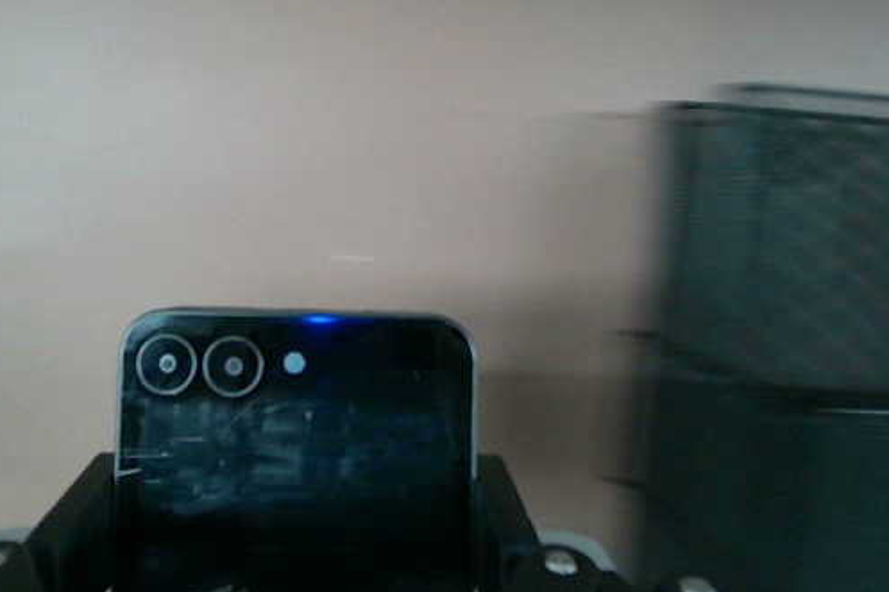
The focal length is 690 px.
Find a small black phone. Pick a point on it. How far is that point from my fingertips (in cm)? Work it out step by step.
Where the fingertips would meet: at (304, 481), depth ≈ 16.4 cm
Small black phone: at (296, 451), depth ≈ 13.9 cm
Ahead = object depth − fingertip depth = 13.9 − 16.4 = -2.5 cm
Right of the fingertips ≈ 0.0 cm
Down from the fingertips ≈ -1.5 cm
Distance = √(ahead² + right² + down²) = √((-2.5)² + 0.0² + (-1.5)²) = 2.9 cm
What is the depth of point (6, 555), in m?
0.111
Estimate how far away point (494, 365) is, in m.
0.399
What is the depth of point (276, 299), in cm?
39.2
